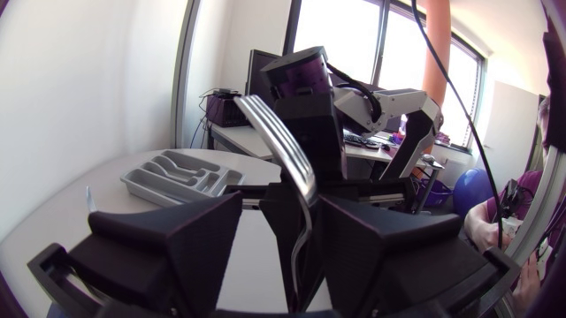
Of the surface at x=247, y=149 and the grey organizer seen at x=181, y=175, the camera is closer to the grey organizer seen at x=181, y=175.
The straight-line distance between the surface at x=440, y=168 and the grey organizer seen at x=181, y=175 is 72.8 in.
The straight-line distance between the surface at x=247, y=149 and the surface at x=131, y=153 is 24.9 in.
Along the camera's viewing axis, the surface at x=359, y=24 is 79.1 in out.
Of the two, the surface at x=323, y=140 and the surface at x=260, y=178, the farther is the surface at x=260, y=178.
